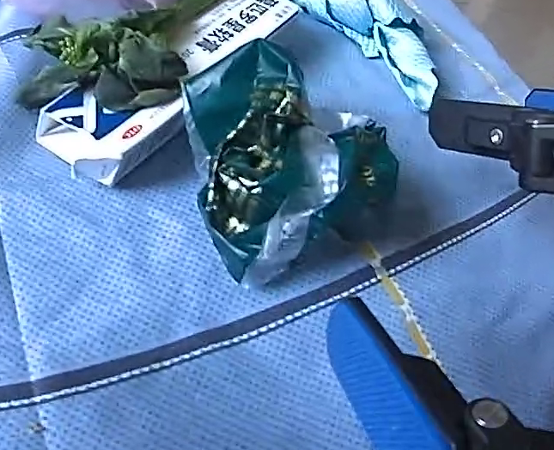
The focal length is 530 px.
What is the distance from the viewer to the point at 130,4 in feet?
0.667

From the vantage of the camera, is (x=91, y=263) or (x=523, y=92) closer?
(x=91, y=263)

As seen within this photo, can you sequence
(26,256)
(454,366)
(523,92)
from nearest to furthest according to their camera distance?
(26,256) → (454,366) → (523,92)

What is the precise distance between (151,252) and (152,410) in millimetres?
55

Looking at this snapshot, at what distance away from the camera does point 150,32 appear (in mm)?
197

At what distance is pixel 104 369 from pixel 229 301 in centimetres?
4.7

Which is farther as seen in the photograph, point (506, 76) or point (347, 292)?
point (506, 76)

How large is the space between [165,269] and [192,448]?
61 mm

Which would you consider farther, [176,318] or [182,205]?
[182,205]

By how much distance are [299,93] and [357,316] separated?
0.271 feet

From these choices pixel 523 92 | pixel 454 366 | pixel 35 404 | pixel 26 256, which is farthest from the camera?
pixel 523 92

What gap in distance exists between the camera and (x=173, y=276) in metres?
0.173

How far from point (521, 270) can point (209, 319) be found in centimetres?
14.1

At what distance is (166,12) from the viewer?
0.669 feet

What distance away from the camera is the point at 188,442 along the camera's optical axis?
144mm

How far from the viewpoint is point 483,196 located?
23.8 centimetres

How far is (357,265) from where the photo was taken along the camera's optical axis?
19.6 centimetres

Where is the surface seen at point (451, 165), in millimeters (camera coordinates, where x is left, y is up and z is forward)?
(-85, 26, 245)

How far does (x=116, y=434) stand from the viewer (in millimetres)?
139

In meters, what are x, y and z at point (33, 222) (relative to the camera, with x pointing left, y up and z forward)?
(0.084, 0.000, 0.169)

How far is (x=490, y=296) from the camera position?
8.06 inches

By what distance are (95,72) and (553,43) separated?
5.926 feet

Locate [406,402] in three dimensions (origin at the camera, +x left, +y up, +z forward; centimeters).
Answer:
(-2.5, -3.1, 9.0)
